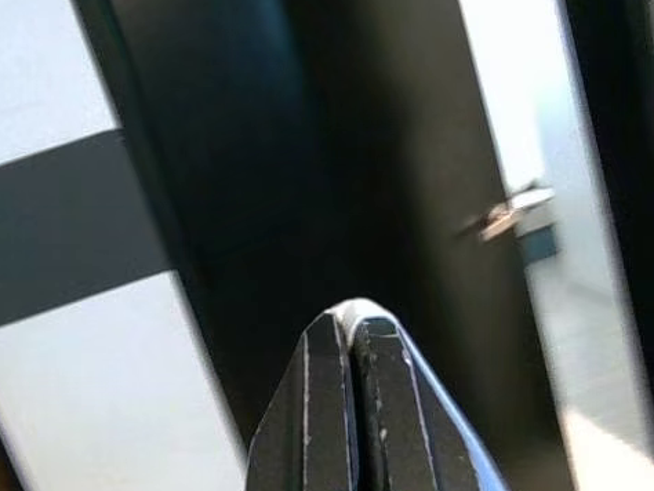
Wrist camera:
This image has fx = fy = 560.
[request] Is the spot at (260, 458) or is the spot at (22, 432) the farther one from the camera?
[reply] spot at (22, 432)
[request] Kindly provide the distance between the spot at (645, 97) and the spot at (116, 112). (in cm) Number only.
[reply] 84.5
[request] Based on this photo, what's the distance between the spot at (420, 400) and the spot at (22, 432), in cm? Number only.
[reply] 92.5
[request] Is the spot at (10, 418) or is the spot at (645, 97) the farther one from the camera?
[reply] spot at (645, 97)
